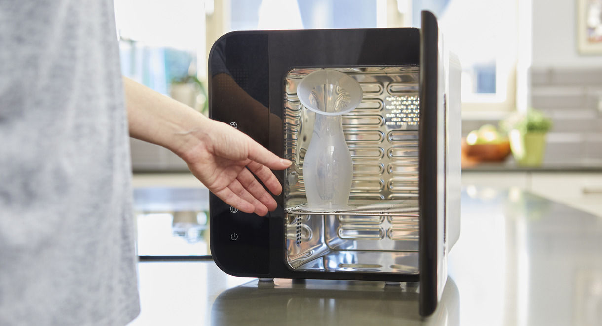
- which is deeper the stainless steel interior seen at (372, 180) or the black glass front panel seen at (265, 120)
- the stainless steel interior
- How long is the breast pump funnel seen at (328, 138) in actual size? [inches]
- around 5.9 in
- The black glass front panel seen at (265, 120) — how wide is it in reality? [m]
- around 0.253 m
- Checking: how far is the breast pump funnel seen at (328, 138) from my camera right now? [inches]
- around 35.3 in
